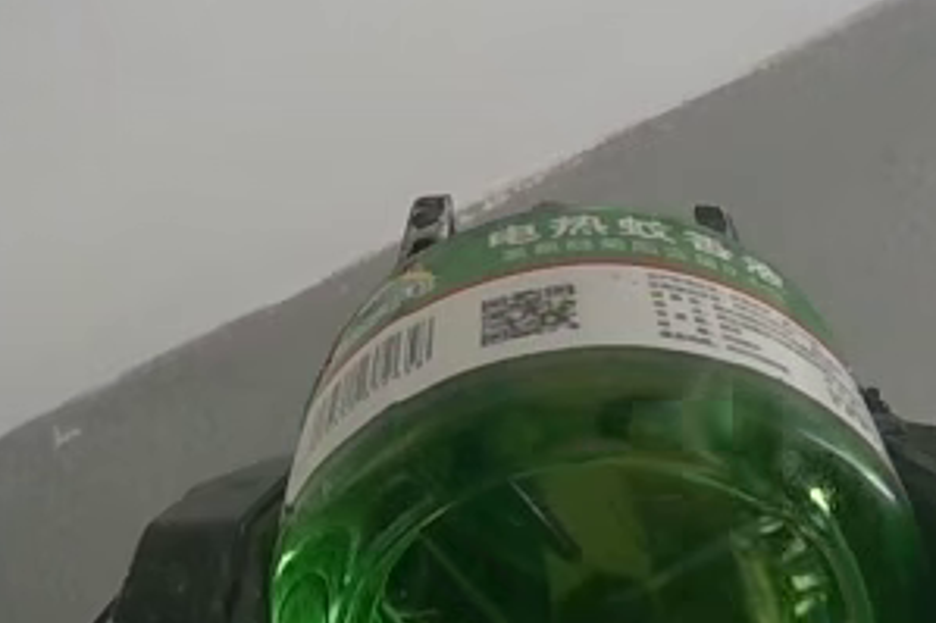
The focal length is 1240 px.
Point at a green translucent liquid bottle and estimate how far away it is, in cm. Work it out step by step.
Location: (596, 571)
Edges: (283, 540), (915, 540)
Size in pixels = 915 - 283 = 632 px
Real size ≈ 3.9 cm
Distance from the camera = focal length * real size / size in pixels = 1240 * 3.9 / 632 = 7.7 cm
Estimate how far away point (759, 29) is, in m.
0.635
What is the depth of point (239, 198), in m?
0.506
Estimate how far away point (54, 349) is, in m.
0.563
